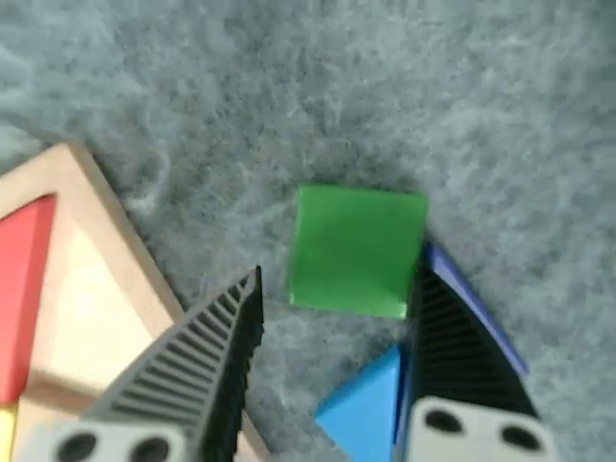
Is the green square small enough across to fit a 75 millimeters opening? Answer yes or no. Yes.
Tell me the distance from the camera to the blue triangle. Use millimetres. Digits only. 132
